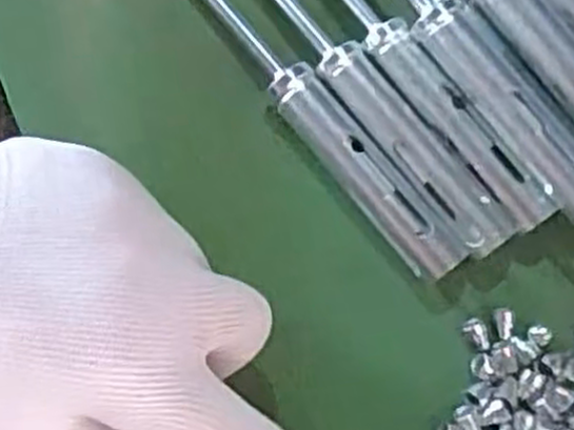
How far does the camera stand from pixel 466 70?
0.967ft

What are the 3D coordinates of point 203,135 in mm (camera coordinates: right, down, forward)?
(-30, -29, 296)

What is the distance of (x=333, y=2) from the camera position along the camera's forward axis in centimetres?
33.2

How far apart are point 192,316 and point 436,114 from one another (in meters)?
0.13

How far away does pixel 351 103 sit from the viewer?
29.5 cm

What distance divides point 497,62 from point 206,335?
5.62 inches

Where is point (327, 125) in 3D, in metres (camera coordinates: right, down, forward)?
(0.014, -0.031, 0.291)

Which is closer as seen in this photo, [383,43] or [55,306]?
[55,306]

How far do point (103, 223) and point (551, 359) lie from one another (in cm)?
15.9

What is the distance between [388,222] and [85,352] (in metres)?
0.12

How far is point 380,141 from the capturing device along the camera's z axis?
11.55 inches

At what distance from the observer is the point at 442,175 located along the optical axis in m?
0.29

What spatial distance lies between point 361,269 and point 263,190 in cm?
4.3

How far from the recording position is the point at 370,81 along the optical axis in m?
0.30

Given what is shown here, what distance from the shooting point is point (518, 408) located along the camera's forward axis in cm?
28.1

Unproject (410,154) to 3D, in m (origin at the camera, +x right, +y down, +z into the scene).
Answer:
(0.042, -0.021, 0.294)

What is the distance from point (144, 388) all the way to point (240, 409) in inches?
1.25

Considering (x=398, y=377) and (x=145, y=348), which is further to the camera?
(x=398, y=377)

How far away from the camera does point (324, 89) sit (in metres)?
0.29

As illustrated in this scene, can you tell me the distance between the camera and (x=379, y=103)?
297 mm

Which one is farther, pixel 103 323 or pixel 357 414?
pixel 357 414
